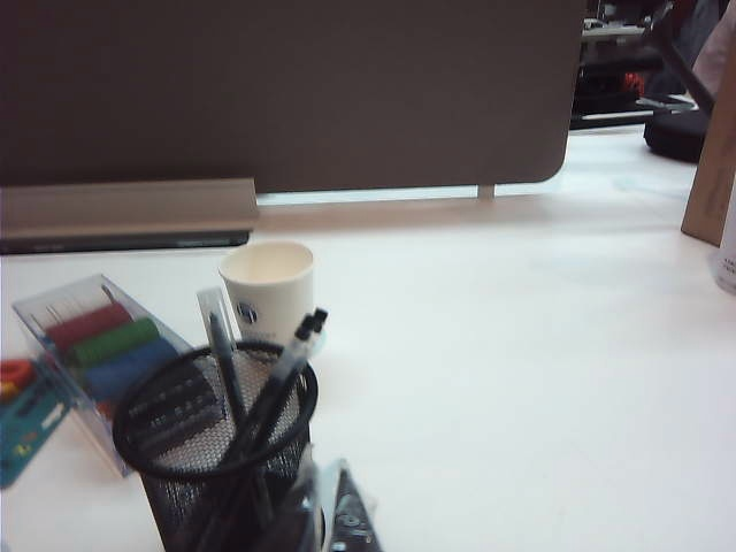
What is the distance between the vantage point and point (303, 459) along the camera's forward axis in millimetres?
241

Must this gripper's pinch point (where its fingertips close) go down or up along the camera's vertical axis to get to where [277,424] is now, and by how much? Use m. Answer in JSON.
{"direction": "down", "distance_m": 0.036}

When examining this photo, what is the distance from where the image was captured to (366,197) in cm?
77.4

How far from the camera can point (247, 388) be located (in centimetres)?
27.8

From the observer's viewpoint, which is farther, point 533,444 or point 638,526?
point 533,444

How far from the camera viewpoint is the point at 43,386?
1.326 ft

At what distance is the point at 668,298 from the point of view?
49.3 centimetres

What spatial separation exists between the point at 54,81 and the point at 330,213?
1.225 feet

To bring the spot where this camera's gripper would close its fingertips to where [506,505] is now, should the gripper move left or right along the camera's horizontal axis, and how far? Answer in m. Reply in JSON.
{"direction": "right", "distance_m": 0.084}

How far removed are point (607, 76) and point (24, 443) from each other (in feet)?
3.907

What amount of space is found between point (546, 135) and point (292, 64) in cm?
34.0

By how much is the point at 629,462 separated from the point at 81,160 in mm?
711

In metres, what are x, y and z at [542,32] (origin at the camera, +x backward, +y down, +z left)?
(-0.632, -0.290, -0.201)

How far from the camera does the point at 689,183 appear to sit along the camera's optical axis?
77.3cm

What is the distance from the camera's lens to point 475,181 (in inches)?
28.54

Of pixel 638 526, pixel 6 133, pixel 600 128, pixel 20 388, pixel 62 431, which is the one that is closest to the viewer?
pixel 638 526

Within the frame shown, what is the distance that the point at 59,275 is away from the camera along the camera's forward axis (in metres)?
0.577

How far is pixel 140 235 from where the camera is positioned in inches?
26.40

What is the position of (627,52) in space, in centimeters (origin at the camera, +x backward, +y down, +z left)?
(-110.2, -46.6, -53.0)

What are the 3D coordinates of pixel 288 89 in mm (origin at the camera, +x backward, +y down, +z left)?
(-656, -232, 108)

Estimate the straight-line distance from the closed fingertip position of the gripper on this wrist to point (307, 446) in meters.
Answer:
0.158

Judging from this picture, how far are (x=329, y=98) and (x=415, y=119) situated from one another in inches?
4.47

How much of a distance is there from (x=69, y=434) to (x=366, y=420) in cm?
20.4

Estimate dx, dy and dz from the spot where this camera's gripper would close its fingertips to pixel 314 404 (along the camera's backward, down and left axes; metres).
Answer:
(-0.140, 0.021, 0.018)

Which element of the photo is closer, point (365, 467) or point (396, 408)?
point (365, 467)

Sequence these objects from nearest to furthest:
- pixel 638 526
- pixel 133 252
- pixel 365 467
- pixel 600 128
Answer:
pixel 638 526 < pixel 365 467 < pixel 133 252 < pixel 600 128

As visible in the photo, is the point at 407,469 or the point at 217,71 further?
the point at 217,71
